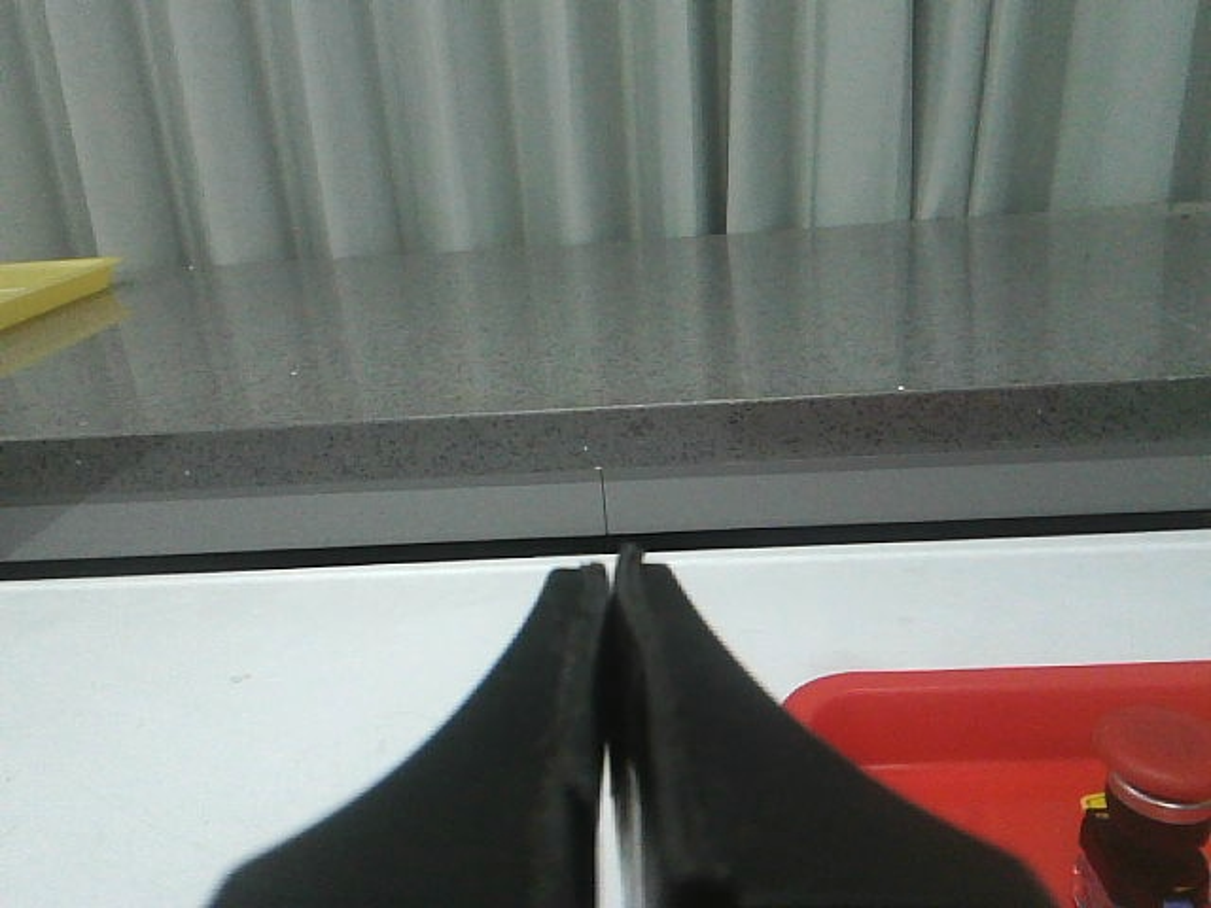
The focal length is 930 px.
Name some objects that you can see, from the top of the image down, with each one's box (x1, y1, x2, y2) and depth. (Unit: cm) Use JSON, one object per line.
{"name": "gray curtain", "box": [0, 0, 1211, 269], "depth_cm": 114.0}
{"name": "yellow tray", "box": [0, 257, 119, 329], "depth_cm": 92.9}
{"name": "red tray", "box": [785, 660, 1211, 906], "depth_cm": 37.7}
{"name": "jar with red lid", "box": [1075, 706, 1211, 908], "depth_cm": 27.2}

